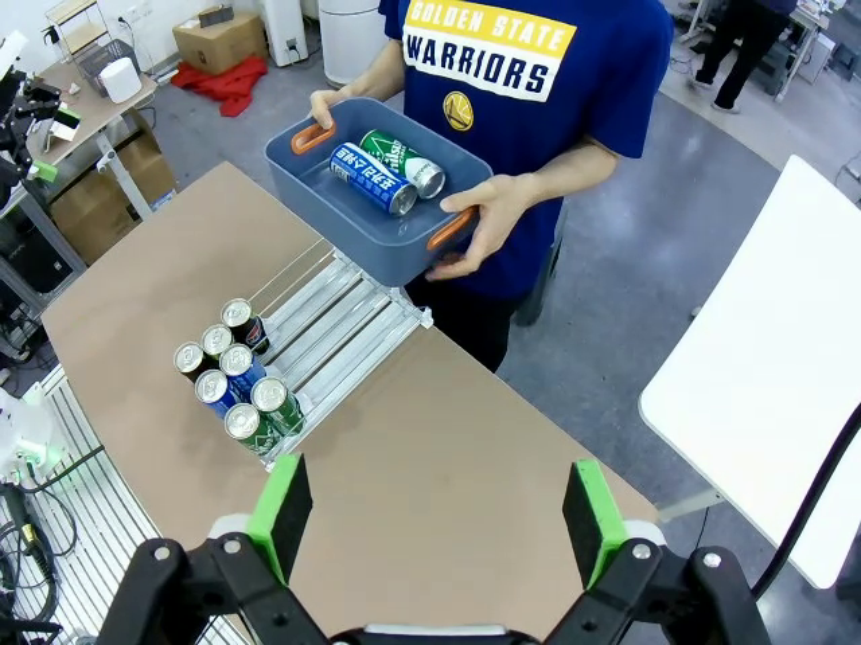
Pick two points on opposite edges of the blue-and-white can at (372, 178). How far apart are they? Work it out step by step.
Actual span ~ 5.0 cm
Edges: (362, 194), (382, 164)
Span in pixels = sqrt((382 - 362)**2 + (194 - 164)**2) = 36 px
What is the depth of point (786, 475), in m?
0.720
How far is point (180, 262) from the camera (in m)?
0.922
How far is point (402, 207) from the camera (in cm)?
64.3
